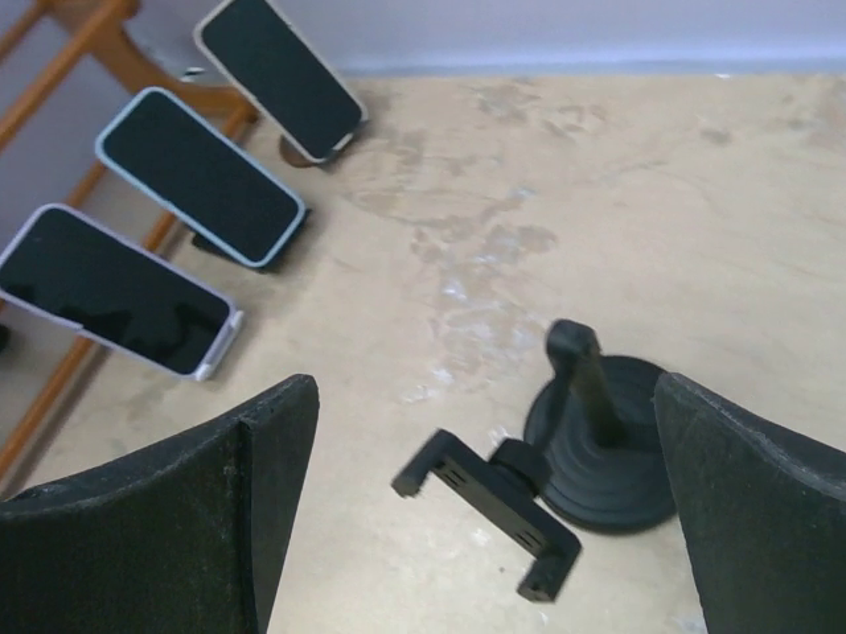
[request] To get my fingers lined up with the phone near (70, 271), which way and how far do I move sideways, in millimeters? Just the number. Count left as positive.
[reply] +298
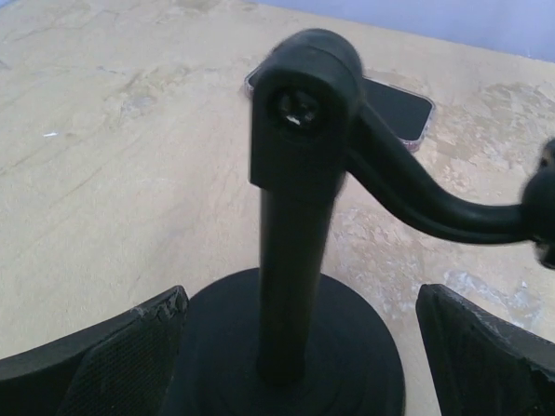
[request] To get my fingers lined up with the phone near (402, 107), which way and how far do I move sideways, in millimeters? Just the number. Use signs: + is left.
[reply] -67
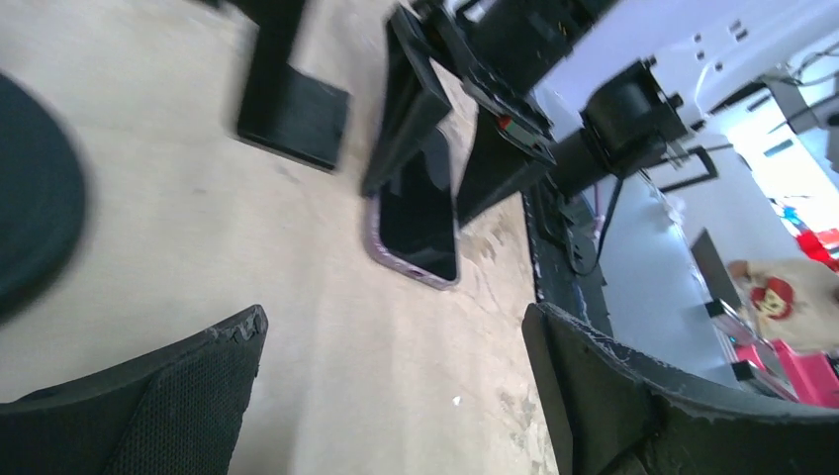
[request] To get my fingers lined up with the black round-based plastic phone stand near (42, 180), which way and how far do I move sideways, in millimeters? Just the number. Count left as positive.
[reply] +123
